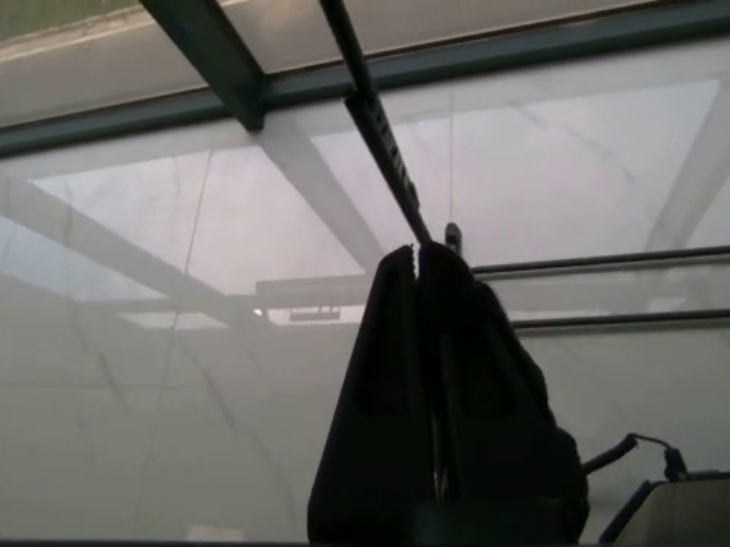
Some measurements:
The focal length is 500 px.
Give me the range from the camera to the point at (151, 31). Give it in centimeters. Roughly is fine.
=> 135 centimeters
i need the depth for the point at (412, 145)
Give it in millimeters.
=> 1347 millimeters
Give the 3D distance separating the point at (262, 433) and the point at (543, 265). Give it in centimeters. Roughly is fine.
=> 77 centimeters
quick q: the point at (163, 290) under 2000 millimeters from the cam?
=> yes
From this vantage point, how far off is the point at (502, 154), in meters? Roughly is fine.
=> 1.27 meters
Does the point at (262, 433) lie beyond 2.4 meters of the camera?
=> no
